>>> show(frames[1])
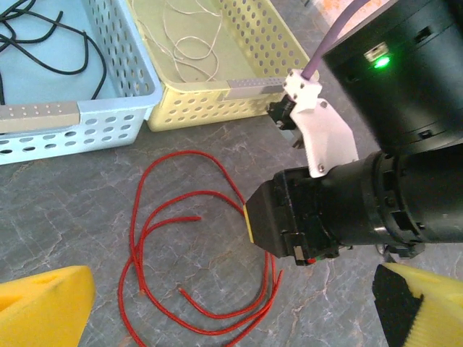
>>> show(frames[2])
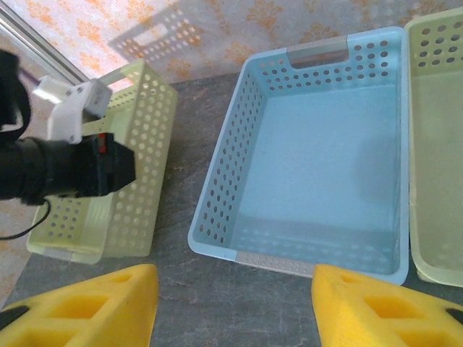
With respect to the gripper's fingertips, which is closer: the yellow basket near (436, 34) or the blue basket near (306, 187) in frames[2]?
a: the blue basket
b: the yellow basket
a
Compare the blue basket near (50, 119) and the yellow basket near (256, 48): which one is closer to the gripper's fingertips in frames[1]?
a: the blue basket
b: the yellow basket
a
